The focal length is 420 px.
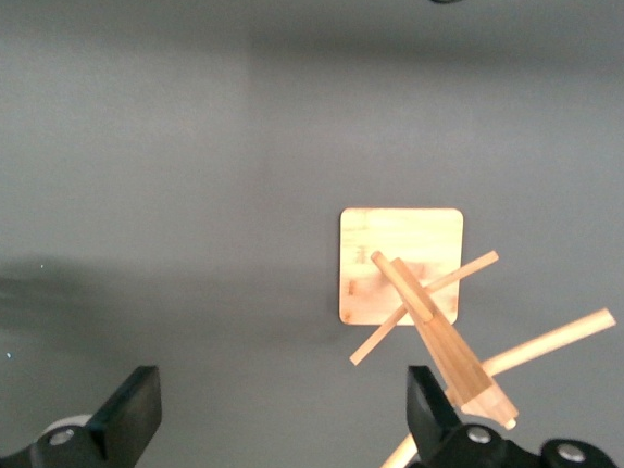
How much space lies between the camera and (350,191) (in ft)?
1.855

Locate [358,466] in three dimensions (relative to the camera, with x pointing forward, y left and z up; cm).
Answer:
(63.0, -6.9, -34.9)

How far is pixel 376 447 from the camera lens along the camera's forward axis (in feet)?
2.047

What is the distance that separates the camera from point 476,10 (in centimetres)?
52.7

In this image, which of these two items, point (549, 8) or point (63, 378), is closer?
point (549, 8)

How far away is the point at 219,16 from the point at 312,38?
12.4 cm

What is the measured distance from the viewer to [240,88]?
0.548 metres

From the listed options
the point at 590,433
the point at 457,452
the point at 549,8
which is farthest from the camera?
the point at 590,433

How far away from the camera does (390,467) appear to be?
26.5 cm

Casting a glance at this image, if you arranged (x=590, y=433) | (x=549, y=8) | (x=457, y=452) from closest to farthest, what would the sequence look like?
(x=457, y=452) < (x=549, y=8) < (x=590, y=433)

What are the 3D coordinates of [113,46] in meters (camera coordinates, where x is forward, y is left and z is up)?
(0.543, 0.261, 0.248)

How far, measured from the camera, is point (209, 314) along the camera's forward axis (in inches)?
23.49

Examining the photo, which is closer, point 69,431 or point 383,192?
point 69,431

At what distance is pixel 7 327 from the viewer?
60.7cm

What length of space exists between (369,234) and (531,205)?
22.0 centimetres

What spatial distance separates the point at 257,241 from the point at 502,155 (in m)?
0.346

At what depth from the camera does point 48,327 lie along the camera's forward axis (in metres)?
0.606

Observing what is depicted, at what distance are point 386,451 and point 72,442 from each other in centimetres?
61.2

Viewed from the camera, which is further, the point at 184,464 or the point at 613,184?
the point at 184,464

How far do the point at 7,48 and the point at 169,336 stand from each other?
0.447 m

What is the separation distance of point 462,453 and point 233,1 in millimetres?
573

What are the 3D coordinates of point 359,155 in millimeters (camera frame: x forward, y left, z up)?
(558, -62, 104)

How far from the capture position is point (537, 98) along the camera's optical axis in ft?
1.778
